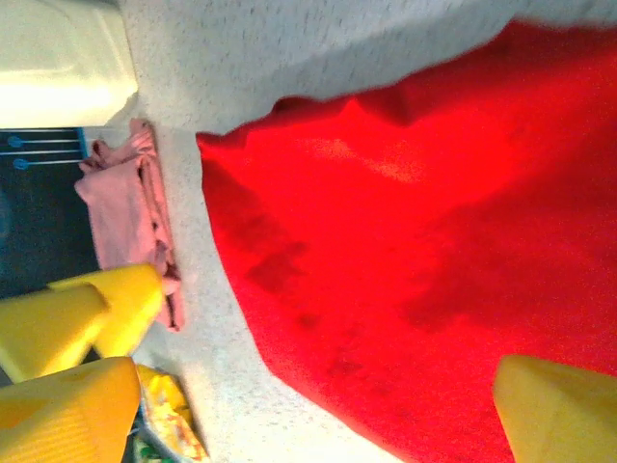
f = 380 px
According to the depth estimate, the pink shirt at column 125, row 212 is 46.6 centimetres from the camera.
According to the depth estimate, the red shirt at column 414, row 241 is 18.0 centimetres from the camera.
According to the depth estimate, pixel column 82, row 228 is 68.9 centimetres from the camera.
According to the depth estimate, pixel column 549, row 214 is 13.4 centimetres from the camera.
